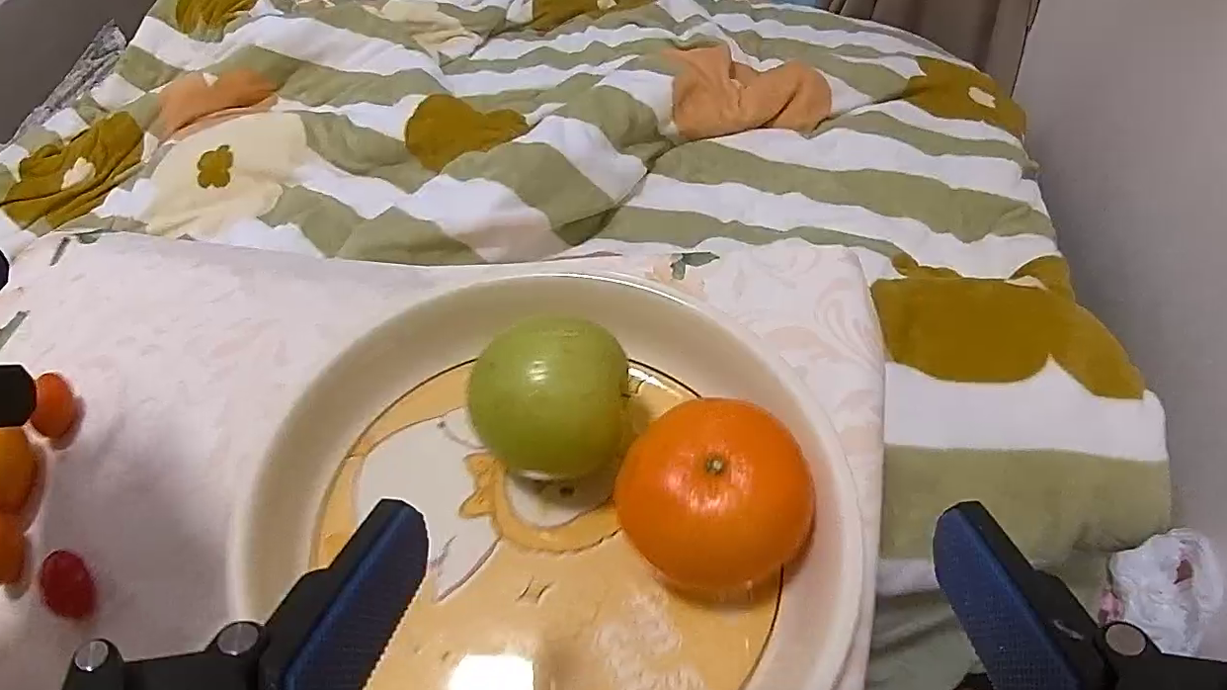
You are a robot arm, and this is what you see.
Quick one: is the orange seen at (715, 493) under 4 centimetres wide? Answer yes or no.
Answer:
No
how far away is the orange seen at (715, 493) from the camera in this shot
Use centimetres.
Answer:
15.7 centimetres
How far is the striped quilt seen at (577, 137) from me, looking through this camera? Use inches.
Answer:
23.2 inches
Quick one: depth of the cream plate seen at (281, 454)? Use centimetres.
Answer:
17.7 centimetres
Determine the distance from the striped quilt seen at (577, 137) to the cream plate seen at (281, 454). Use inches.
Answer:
18.9 inches
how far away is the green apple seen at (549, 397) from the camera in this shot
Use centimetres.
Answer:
17.7 centimetres
